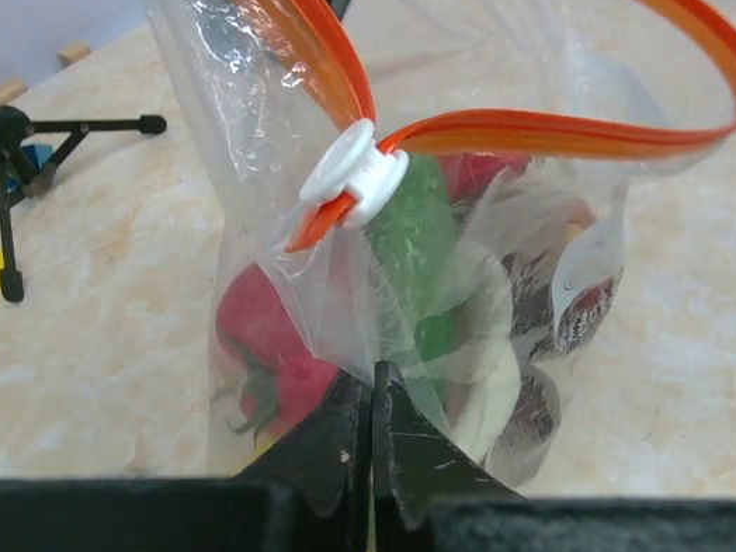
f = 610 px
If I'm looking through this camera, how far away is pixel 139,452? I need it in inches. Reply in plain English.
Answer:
Pixel 139,452 has a depth from the camera of 12.6 inches.
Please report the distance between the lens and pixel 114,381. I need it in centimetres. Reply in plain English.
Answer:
From where the picture was taken, pixel 114,381 is about 35.2 centimetres away.
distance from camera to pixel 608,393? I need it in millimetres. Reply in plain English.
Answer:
Pixel 608,393 is at a depth of 313 millimetres.
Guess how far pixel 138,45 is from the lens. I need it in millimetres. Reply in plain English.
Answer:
Pixel 138,45 lies at roughly 631 millimetres from the camera.
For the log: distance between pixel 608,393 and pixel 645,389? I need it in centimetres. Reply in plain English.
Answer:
The Euclidean distance from pixel 608,393 to pixel 645,389 measures 1.9 centimetres.
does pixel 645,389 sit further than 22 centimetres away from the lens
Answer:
Yes
